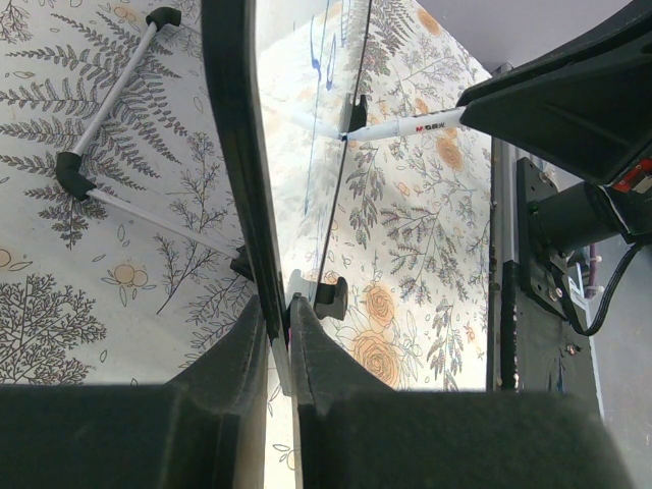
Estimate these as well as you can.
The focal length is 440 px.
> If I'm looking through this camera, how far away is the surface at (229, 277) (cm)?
~24.6 centimetres
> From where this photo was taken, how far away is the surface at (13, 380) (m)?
~0.164 metres
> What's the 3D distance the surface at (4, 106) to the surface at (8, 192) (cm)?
~4.9 centimetres
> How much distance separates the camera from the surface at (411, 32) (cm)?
~53.8 centimetres
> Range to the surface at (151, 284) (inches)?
~8.5 inches
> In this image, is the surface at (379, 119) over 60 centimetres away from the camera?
no
